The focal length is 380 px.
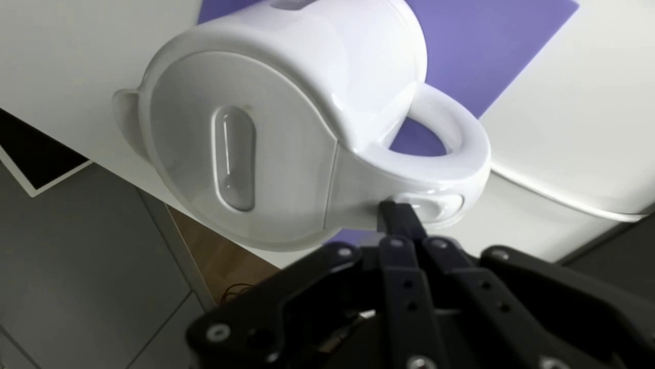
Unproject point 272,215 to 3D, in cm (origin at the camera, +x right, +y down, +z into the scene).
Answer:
(-2.9, 1.5, 19.4)

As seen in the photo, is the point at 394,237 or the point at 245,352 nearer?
the point at 245,352

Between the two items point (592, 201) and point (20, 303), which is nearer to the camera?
point (592, 201)

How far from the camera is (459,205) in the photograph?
0.597 feet

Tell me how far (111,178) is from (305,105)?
1.598 m

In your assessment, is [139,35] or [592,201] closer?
[592,201]

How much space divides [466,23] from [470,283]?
0.243 meters

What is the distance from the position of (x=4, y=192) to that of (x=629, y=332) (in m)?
1.507

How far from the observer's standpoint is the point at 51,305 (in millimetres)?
1287

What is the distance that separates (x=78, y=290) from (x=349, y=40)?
62.09 inches

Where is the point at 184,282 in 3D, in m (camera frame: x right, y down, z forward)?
(-0.735, 0.485, 1.906)

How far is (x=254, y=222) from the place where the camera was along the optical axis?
0.660 ft

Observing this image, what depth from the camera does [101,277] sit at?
1467mm

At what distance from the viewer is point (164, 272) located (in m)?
1.777

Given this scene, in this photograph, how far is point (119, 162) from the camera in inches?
20.00

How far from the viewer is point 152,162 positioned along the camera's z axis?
0.208 m

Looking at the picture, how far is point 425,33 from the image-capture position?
0.961 ft
